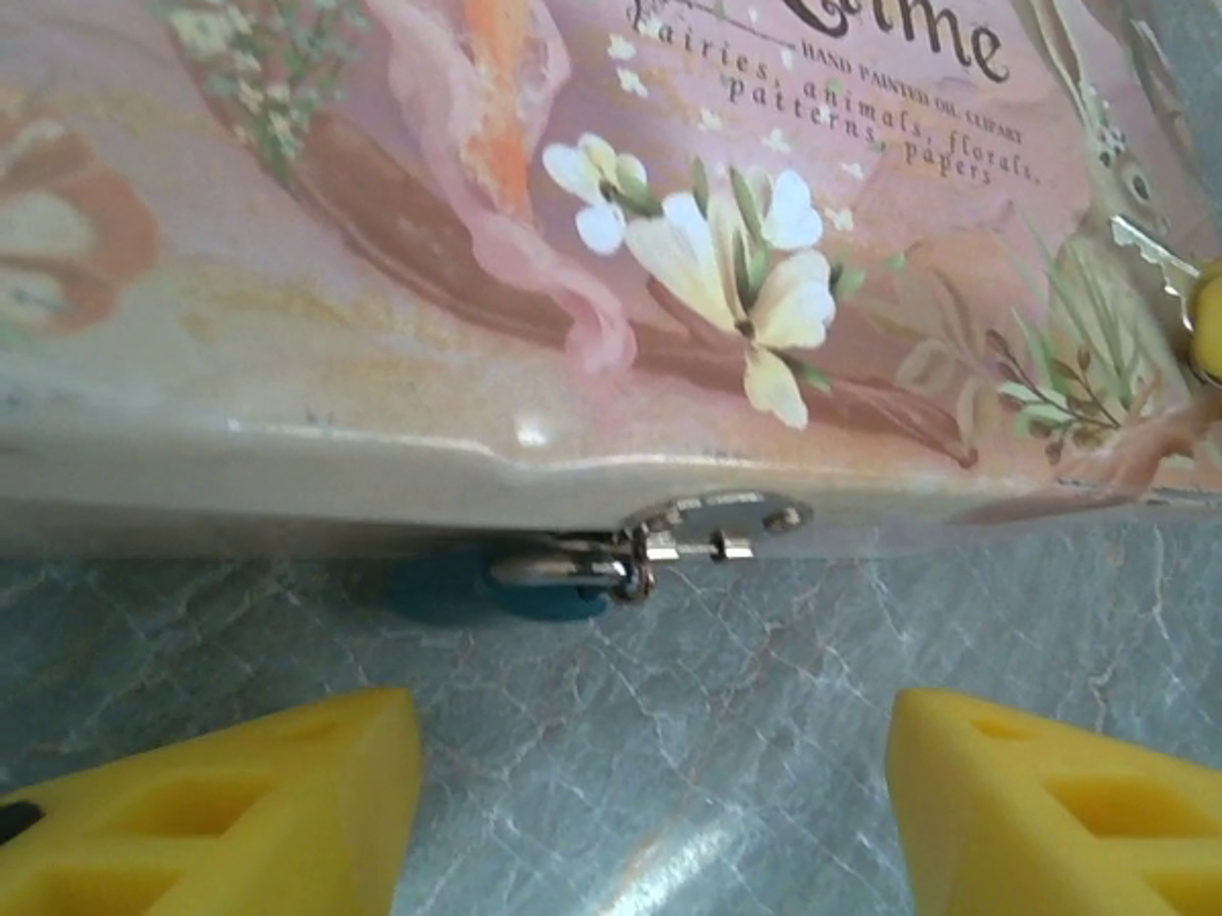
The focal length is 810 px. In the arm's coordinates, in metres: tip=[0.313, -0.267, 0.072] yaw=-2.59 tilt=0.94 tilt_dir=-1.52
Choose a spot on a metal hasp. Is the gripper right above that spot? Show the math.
Metal hasp: at (704, 529)
Spot straight below the gripper: (470, 719)
Gap right in the image ≈ 0.001 m
Gap up in the image ≈ 0.021 m
Image right, in the arm's axes = (cos(yaw), sin(yaw)) = (cos(-2.59), sin(-2.59)) = (-0.852, -0.524)
Image up, in the arm's axes = (-sin(yaw), cos(yaw)) = (0.524, -0.852)
Move = gap right × image right + gap up × image up = 0.001 × (-0.852, -0.524) + 0.021 × (0.524, -0.852) = (0.010, -0.018) m
Target = tip + move = (0.313, -0.267) + (0.010, -0.018) = (0.323, -0.285) m
Length of the move = √(0.010² + (-0.018)²) = 0.021 m
Lined up (within 0.02 m)? 0.021 ≥ 0.02, so no
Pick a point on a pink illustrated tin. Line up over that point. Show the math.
Pink illustrated tin: at (613, 243)
Spot straight below the gripper: (470, 719)
Gap right in the image ≈ -0.020 m, ignoring height (the point only appears right of the landing spot because of the viewpoint)
Gap up in the image ≈ 0.044 m
Image right, in the arm's axes = (cos(yaw), sin(yaw)) = (cos(-2.59), sin(-2.59)) = (-0.852, -0.524)
Image up, in the arm's axes = (-sin(yaw), cos(yaw)) = (0.524, -0.852)
Move = gap right × image right + gap up × image up = -0.020 × (-0.852, -0.524) + 0.044 × (0.524, -0.852) = (0.040, -0.027) m
Target = tip + move = (0.313, -0.267) + (0.040, -0.027) = (0.353, -0.294) m
Length of the move = √(0.040² + (-0.027)²) = 0.048 m
Lined up to begin with (within 0.02 m)? 0.048 ≥ 0.02, so no
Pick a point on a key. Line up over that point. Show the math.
Key: at (1151, 251)
Spot straight below the gripper: (470, 719)
Gap right in the image ≈ 0.087 m
Gap up in the image ≈ 0.077 m
Image right, in the arm's axes = (cos(yaw), sin(yaw)) = (cos(-2.59), sin(-2.59)) = (-0.852, -0.524)
Image up, in the arm's axes = (-sin(yaw), cos(yaw)) = (0.524, -0.852)
Move = gap right × image right + gap up × image up = 0.087 × (-0.852, -0.524) + 0.077 × (0.524, -0.852) = (-0.034, -0.111) m
Target = tip + move = (0.313, -0.267) + (-0.034, -0.111) = (0.279, -0.378) m
Length of the move = √((-0.034)² + (-0.111)²) = 0.116 m
Lined up to begin with (within 0.02 m)? 0.116 ≥ 0.02, so no
